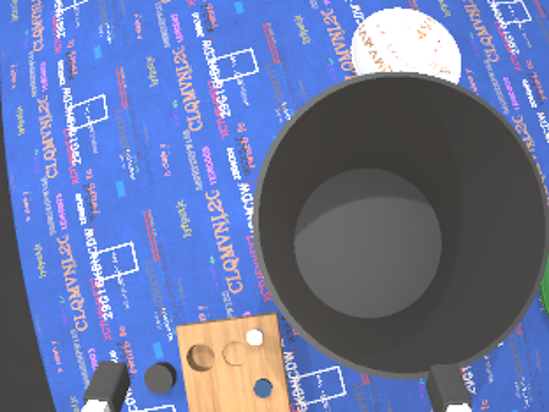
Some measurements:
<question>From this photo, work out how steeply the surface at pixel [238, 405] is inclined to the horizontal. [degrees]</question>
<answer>0 degrees</answer>
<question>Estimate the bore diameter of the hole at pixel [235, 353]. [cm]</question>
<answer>2.6 centimeters</answer>
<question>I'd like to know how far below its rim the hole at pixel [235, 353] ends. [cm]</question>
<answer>0.5 centimeters</answer>
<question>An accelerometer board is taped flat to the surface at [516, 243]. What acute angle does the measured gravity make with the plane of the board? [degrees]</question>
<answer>5 degrees</answer>
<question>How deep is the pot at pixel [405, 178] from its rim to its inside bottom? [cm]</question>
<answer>18.8 centimeters</answer>
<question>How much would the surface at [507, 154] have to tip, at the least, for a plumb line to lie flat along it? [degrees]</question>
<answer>4 degrees</answer>
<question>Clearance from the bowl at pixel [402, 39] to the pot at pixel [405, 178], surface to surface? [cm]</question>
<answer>5.1 centimeters</answer>
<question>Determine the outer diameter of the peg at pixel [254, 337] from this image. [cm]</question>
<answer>1.5 centimeters</answer>
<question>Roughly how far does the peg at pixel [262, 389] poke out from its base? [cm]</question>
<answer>1.0 centimeters</answer>
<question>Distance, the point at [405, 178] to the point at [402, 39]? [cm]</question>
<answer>16.9 centimeters</answer>
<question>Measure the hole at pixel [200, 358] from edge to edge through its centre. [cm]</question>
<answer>3.0 centimeters</answer>
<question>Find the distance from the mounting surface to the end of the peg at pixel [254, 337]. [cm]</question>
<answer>2.1 centimeters</answer>
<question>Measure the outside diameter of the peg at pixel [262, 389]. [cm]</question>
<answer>1.8 centimeters</answer>
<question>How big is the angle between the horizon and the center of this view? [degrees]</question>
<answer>80 degrees</answer>
